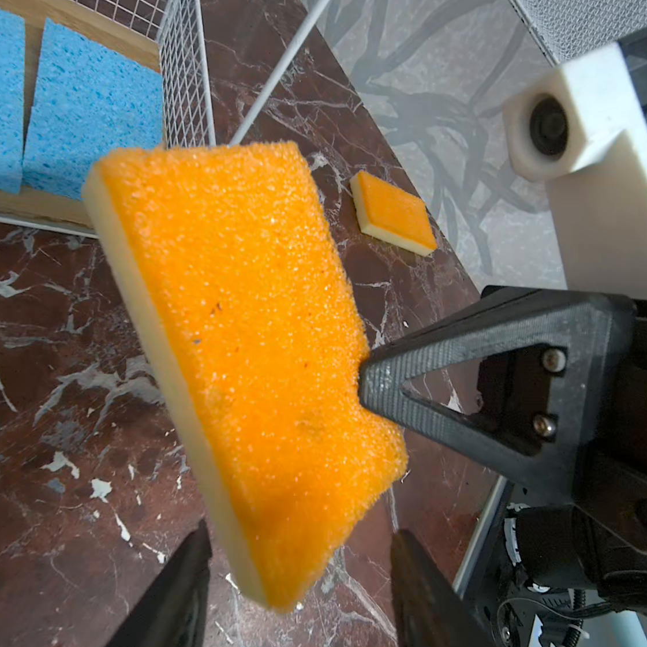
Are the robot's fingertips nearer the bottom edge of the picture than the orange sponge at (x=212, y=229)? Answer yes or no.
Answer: yes
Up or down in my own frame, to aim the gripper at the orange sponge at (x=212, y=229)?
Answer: up
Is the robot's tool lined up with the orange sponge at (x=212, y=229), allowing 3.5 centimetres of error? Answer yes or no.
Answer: no
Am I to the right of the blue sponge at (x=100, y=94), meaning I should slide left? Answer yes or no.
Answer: yes
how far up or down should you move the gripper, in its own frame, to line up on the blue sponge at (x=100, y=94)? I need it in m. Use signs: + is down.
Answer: -0.103
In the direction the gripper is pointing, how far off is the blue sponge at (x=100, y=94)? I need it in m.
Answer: 0.238
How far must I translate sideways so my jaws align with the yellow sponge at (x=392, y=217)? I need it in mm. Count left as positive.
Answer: -113
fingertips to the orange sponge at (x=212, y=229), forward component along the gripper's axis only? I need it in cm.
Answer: 4.8
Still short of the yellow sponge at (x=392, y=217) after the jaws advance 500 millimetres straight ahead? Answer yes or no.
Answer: no
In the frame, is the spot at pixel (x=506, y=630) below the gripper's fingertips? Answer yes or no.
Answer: yes
